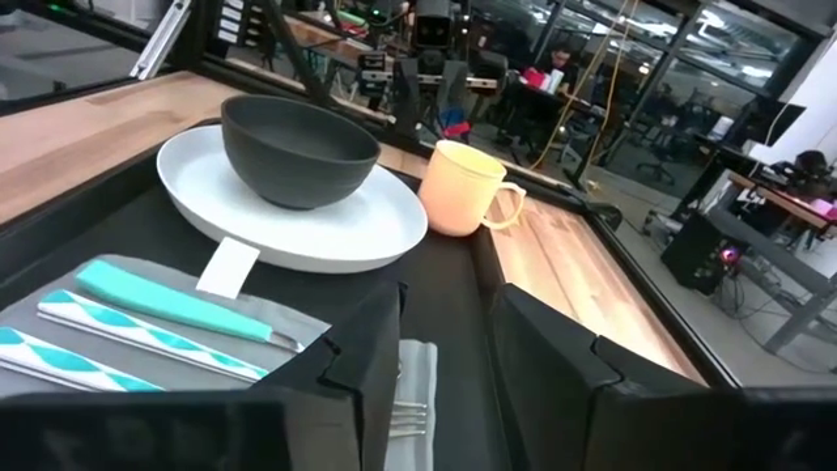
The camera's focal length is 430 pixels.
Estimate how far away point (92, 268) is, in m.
0.26
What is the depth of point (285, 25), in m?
0.66
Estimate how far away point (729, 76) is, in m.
3.96
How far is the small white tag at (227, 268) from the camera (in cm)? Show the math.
Real size ≈ 3.8 cm
Endpoints: (214, 294), (241, 243)
Size in the image = sqrt((241 - 214)^2 + (294 - 243)^2) = 58 px
Depth = focal length * real size / size in the image = 430 * 3.8 / 58 = 28.2 cm
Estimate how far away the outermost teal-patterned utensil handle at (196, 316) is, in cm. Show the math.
Real size ≈ 11.3 cm
Endpoints: (81, 272), (263, 342)
Size in the image = sqrt((263 - 81)^2 + (342 - 272)^2) = 195 px
Depth = focal length * real size / size in the image = 430 * 11.3 / 195 = 24.9 cm
